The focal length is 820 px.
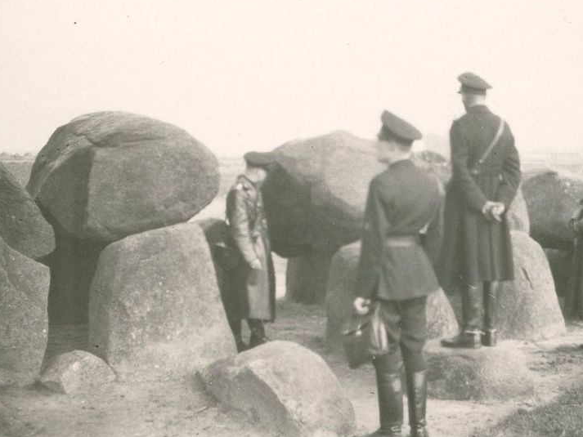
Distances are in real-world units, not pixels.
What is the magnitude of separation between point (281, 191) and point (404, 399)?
3310 mm

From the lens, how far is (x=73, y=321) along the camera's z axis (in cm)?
888

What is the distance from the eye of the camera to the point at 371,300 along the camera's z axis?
5.28 m

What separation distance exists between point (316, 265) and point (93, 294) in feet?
10.4

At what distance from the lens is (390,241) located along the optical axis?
524 cm

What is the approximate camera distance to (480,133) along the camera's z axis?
21.3 ft

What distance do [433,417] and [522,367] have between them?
1040 mm

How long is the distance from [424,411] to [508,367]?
1.45 m

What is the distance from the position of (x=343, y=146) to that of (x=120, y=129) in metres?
2.43

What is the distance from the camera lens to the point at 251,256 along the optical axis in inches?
315

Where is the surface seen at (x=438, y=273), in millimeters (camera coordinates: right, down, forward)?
(1231, 459, 6781)

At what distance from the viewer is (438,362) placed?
677cm

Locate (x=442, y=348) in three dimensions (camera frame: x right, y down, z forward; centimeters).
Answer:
(127, 109, 681)

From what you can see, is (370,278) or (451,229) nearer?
(370,278)

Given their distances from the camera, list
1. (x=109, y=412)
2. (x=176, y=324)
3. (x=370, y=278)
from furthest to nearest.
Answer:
(x=176, y=324), (x=109, y=412), (x=370, y=278)

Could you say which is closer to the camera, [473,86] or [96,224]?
[473,86]

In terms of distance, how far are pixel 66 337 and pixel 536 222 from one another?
5847 mm

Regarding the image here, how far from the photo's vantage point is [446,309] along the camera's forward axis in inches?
328

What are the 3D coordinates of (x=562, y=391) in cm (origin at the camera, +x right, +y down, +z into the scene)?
(227, 146, 674)

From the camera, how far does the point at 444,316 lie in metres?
8.28

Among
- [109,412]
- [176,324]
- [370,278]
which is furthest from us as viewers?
[176,324]

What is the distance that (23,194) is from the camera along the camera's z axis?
24.7 ft

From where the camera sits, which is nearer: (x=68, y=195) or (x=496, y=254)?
(x=496, y=254)
